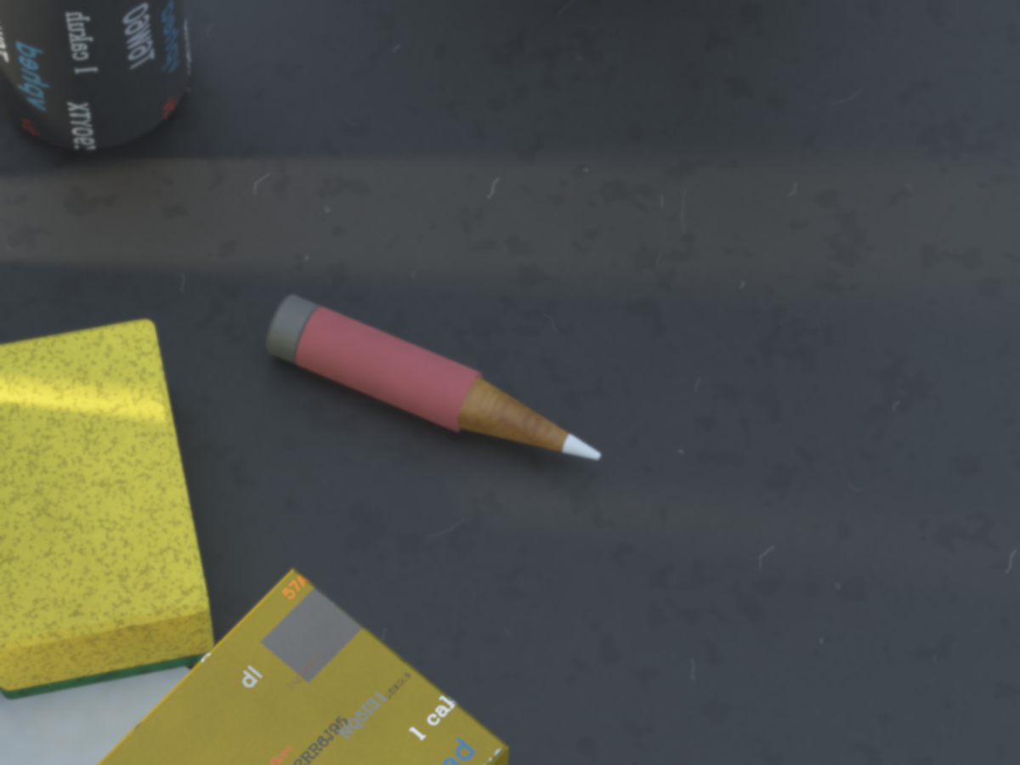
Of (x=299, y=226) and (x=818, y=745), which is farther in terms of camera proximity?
(x=299, y=226)

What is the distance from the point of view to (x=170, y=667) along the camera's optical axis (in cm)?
89.9

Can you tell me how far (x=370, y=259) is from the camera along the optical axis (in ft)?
3.168

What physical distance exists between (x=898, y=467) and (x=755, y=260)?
0.079m

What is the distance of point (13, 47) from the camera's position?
935 mm

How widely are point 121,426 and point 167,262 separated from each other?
84 mm

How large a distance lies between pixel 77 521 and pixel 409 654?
10.1cm

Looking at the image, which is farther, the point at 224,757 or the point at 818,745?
the point at 818,745

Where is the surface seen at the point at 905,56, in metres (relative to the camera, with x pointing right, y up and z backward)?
(0.124, 0.102, -1.005)

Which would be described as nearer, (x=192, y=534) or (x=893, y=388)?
(x=192, y=534)

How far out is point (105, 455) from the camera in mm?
890

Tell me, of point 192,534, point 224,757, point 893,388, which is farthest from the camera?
point 893,388

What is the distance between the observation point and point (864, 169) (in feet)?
3.234

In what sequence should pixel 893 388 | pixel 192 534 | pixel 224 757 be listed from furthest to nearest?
pixel 893 388 → pixel 192 534 → pixel 224 757

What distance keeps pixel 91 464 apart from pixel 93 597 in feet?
0.132

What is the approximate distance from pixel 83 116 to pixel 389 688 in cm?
29.5

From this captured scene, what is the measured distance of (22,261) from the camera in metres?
0.962

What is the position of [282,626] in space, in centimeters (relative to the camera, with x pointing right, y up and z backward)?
(-5.2, -5.5, -72.9)

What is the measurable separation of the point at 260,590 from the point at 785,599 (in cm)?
15.0

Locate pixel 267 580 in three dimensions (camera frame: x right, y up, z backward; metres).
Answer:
(-0.069, -0.057, -0.916)

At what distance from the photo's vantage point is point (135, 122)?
3.179 ft

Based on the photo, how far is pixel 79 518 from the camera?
2.891ft

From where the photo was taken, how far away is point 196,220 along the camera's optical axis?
97.0cm
